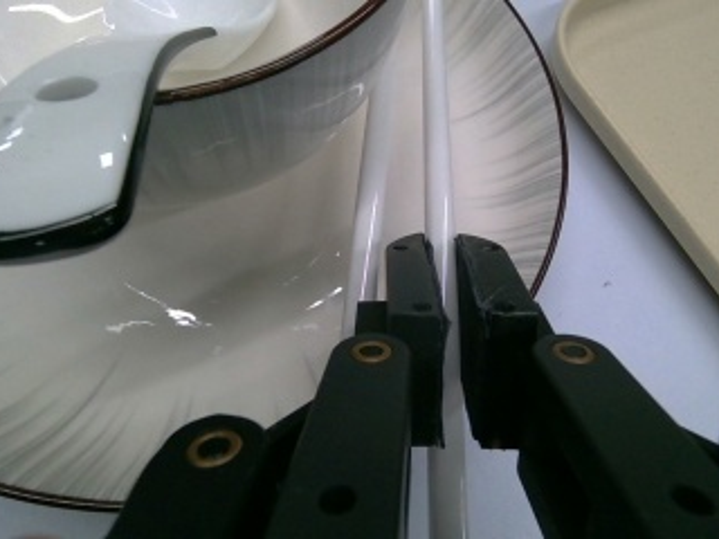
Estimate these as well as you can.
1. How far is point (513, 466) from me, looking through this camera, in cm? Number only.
12.3
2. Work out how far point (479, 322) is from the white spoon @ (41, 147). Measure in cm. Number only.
6.0
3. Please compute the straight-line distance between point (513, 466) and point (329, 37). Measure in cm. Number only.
10.9
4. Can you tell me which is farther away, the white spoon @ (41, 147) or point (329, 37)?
point (329, 37)
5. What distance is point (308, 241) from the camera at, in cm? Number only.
14.3
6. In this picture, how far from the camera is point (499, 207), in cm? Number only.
13.2
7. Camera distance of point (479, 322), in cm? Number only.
7.6
